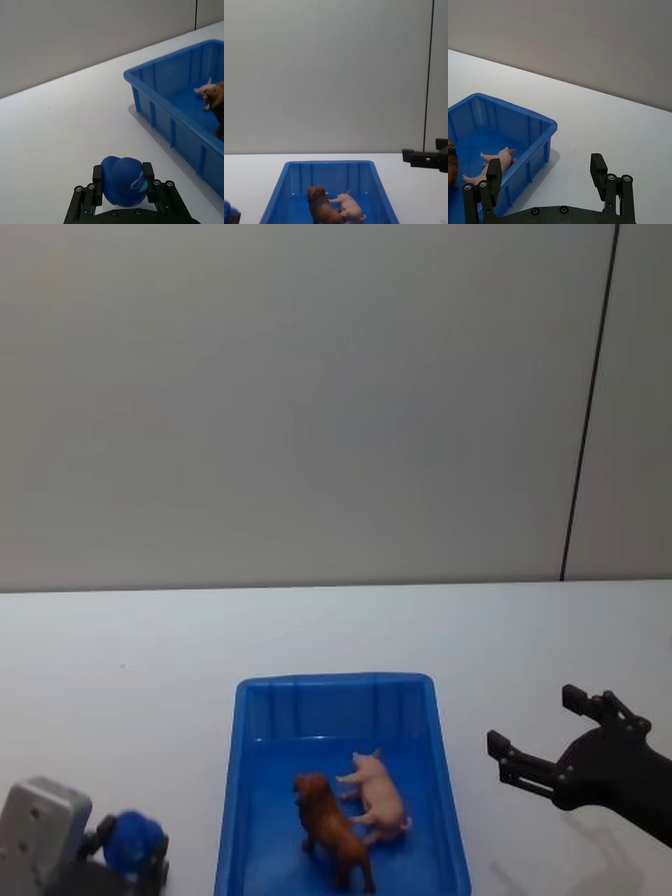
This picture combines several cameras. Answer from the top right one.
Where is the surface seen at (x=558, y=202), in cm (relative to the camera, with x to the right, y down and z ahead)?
(-0.3, 12.6, 30.3)

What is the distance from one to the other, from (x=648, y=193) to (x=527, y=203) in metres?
0.18

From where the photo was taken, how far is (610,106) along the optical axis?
506mm

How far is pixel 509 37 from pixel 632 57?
34.5cm

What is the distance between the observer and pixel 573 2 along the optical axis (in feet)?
1.58

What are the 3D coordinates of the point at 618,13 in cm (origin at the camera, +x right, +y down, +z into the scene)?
(12.0, -20.6, 45.2)

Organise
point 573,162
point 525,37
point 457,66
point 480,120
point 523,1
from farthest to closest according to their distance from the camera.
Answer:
1. point 457,66
2. point 525,37
3. point 523,1
4. point 480,120
5. point 573,162

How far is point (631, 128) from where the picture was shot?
0.44 m

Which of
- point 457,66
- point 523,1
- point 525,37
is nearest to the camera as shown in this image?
point 523,1

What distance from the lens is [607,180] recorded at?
15.3 cm

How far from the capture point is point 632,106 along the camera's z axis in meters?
0.51

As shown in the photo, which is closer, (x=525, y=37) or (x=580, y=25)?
(x=580, y=25)

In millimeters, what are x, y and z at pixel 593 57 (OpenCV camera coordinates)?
(81, -132, 527)

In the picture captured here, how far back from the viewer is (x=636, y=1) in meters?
0.43

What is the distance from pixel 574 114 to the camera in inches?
18.54

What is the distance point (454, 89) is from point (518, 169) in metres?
0.38

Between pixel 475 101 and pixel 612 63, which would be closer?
pixel 475 101

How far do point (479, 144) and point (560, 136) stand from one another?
0.495 ft

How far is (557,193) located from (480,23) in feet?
1.83

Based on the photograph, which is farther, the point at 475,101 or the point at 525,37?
the point at 525,37

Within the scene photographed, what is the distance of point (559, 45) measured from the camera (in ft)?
1.81

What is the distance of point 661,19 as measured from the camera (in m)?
0.42
